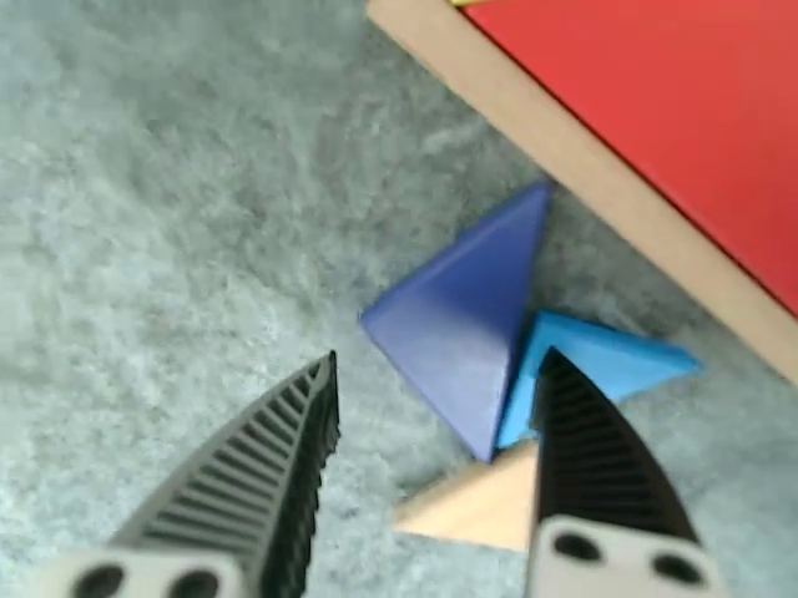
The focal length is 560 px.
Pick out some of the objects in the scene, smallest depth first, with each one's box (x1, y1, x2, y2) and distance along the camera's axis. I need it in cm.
1. red puzzle piece: [466, 0, 798, 315], 9.9 cm
2. dark blue triangle block: [360, 182, 552, 461], 12.0 cm
3. dark blue triangle block: [496, 311, 701, 448], 12.1 cm
4. beige wooden triangle block: [394, 442, 537, 552], 13.8 cm

